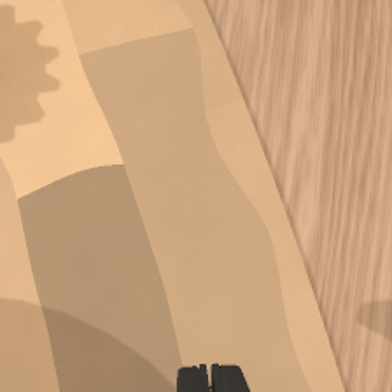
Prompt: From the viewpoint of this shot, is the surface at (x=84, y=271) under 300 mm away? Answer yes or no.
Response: Yes.

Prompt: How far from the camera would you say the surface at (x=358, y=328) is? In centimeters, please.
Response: 16.8

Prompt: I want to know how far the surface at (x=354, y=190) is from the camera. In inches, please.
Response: 7.0

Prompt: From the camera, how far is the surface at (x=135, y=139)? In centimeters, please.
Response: 16.1

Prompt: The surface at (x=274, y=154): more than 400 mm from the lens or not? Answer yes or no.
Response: No.

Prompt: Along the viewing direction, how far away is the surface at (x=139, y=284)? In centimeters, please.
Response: 15.2

